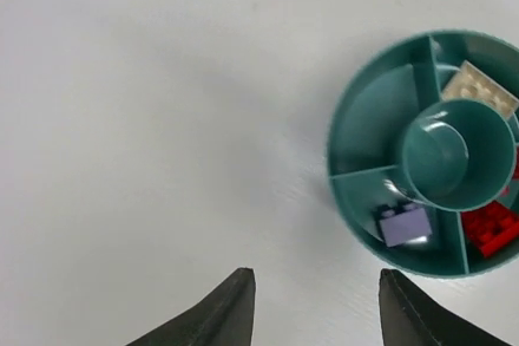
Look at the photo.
Q: For a viewer looking at a mirror reflection of this photo, which item sits on the left-hand side, the purple lego at pixel (x=406, y=223) or the red lego at pixel (x=493, y=224)?
(A) the red lego
(B) the purple lego
A: A
Q: Project the centers of the purple lego at pixel (x=406, y=223) and the red lego at pixel (x=493, y=224) onto the image's horizontal axis. Which end of the resulting interval, right or left, comes from the red lego at pixel (x=493, y=224)?
(A) left
(B) right
A: B
